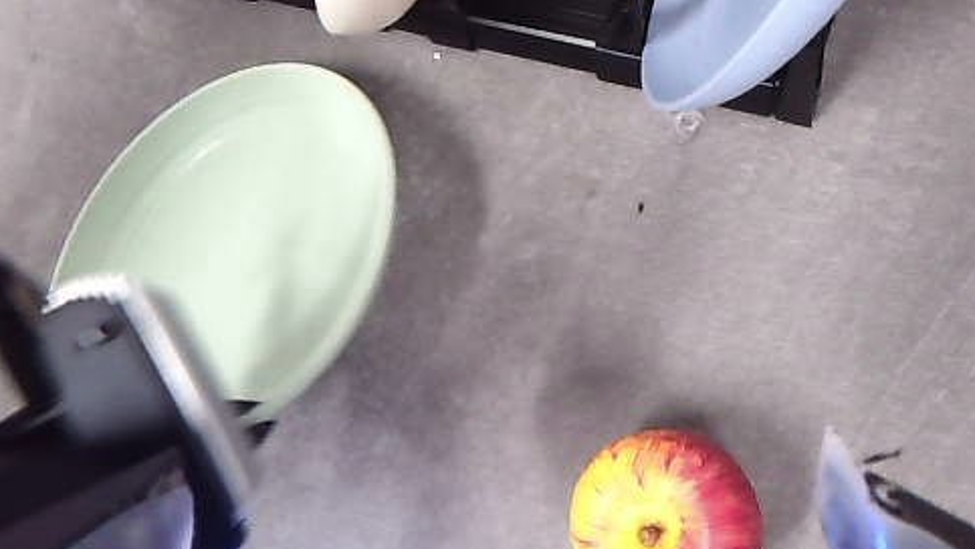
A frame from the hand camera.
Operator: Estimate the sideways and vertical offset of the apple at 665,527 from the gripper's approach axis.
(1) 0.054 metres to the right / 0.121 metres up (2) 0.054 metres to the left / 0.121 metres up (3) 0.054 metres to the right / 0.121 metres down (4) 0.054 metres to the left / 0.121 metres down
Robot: (3)
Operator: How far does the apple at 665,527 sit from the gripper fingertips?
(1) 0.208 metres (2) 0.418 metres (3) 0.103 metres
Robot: (1)
